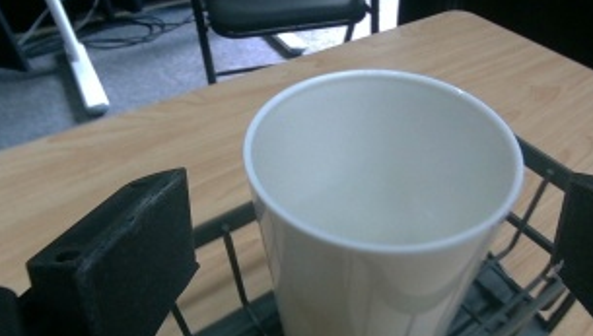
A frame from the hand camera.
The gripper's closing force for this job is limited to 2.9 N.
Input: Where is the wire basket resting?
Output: The wire basket is on the wooden table.
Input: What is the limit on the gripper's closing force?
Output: 2.9 N
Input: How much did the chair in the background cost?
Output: Can't tell from the photo.
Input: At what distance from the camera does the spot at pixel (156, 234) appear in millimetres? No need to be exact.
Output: 84 millimeters
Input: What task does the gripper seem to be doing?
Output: Picking up or placing a cup.
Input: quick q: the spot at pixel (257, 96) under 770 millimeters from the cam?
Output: yes
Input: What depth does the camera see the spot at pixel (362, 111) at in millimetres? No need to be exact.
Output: 142 millimeters
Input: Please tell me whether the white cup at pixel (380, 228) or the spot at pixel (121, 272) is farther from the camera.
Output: the white cup at pixel (380, 228)
